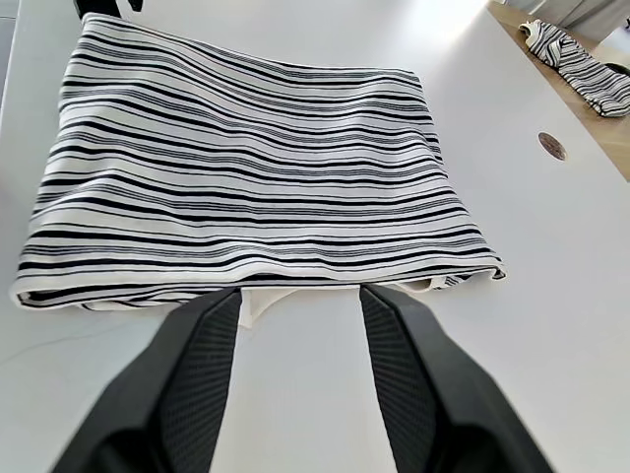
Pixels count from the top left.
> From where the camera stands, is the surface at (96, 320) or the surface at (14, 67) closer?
surface at (96, 320)
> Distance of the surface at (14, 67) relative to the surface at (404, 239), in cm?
29.0
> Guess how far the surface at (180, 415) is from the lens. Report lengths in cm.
6.0
